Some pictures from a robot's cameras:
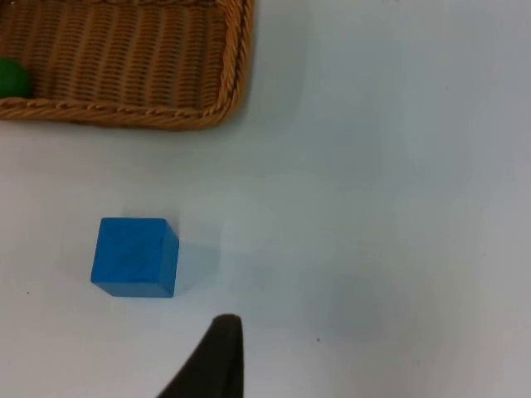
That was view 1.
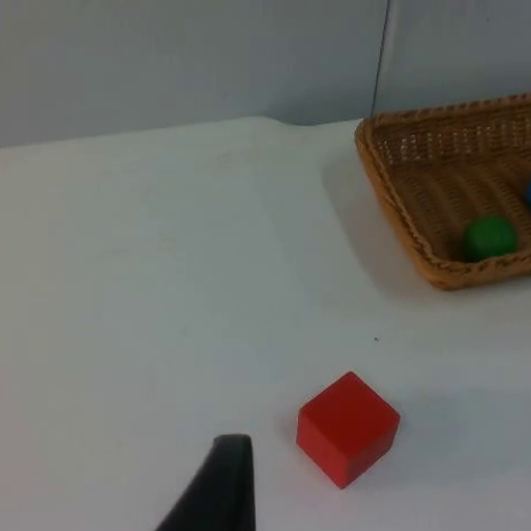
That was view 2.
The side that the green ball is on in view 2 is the right.
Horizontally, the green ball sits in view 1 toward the left.
